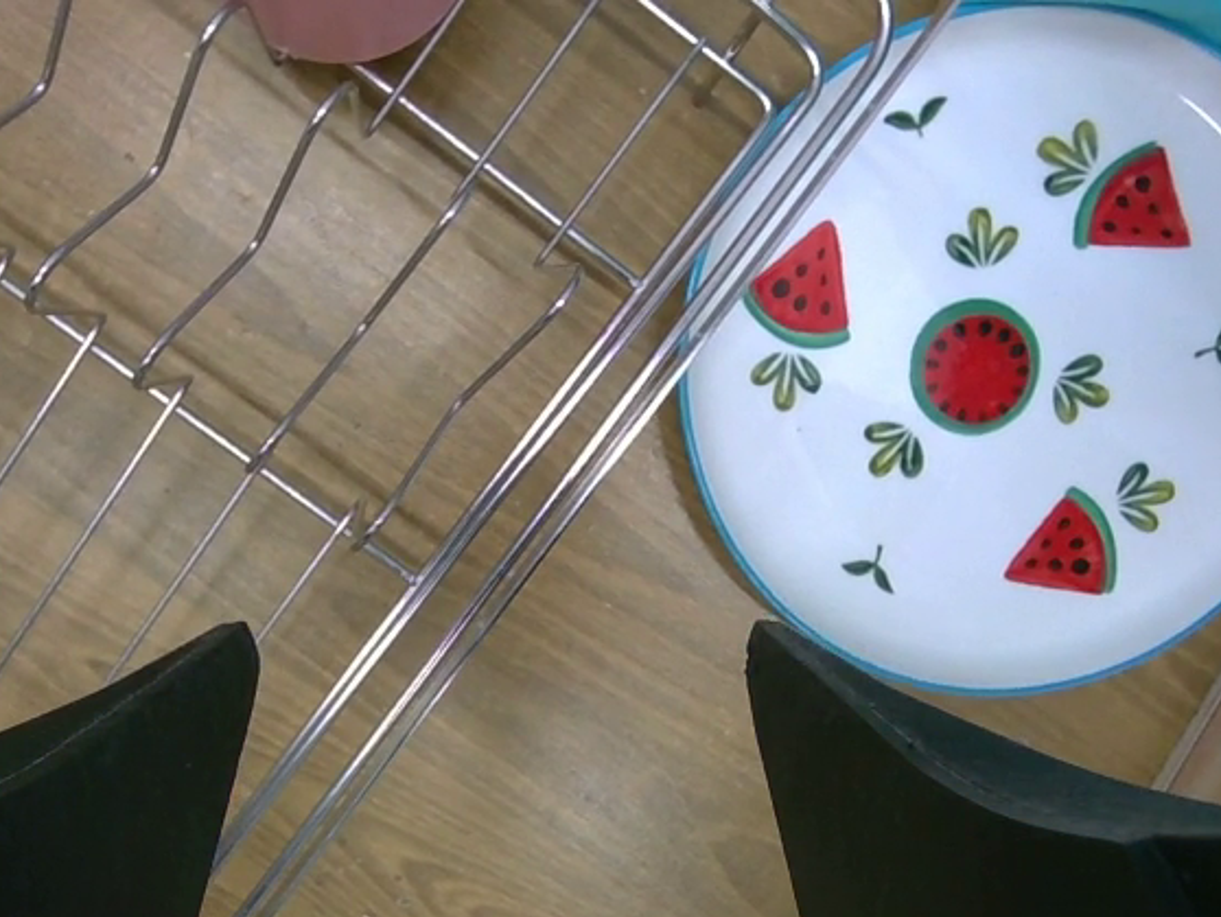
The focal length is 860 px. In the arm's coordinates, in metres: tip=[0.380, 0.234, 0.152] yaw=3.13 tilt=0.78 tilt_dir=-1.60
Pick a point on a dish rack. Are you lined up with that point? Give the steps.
Dish rack: pixel (710, 60)
Going straight down, the gripper lands at: (509, 552)
Gap right in the picture ≈ 0.064 m
Gap up in the picture ≈ 0.153 m
Picture right, in the arm's axes = (cos(yaw), sin(yaw)) = (cos(3.13), sin(3.13)) = (-1.000, 0.012)
Picture up, in the arm's axes = (-sin(yaw), cos(yaw)) = (-0.012, -1.000)
Move = gap right × picture right + gap up × picture up = 0.064 × (-1.000, 0.012) + 0.153 × (-0.012, -1.000) = (-0.066, -0.152) m
New position = tip + move = (0.380, 0.234) + (-0.066, -0.152) = (0.314, 0.082) m
Distance to move = √((-0.066)² + (-0.152)²) = 0.166 m
Lined up (within 0.02 m)? 0.166 ≥ 0.02, so no
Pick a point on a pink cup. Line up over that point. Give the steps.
Pink cup: pixel (296, 33)
Going straight down, the gripper lands at: (509, 552)
Gap right in the picture ≈ -0.056 m
Gap up in the picture ≈ 0.149 m
Picture right, in the arm's axes = (cos(yaw), sin(yaw)) = (cos(3.13), sin(3.13)) = (-1.000, 0.012)
Picture up, in the arm's axes = (-sin(yaw), cos(yaw)) = (-0.012, -1.000)
Move = gap right × picture right + gap up × picture up = -0.056 × (-1.000, 0.012) + 0.149 × (-0.012, -1.000) = (0.054, -0.150) m
New position = tip + move = (0.380, 0.234) + (0.054, -0.150) = (0.434, 0.084) m
Distance to move = √(0.054² + (-0.150)²) = 0.159 m
Lined up already (within 0.02 m)? 0.159 ≥ 0.02, so no
